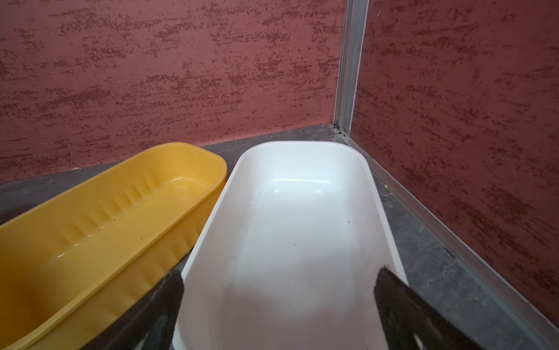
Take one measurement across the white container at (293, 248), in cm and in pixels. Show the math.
Actual span: about 16.1 cm
Edge pixels: (195, 245), (395, 245)
Apparent span = 395 - 195 = 200 px
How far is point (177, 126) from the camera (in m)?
0.44
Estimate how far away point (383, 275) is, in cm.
8.8
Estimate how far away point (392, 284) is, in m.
0.08
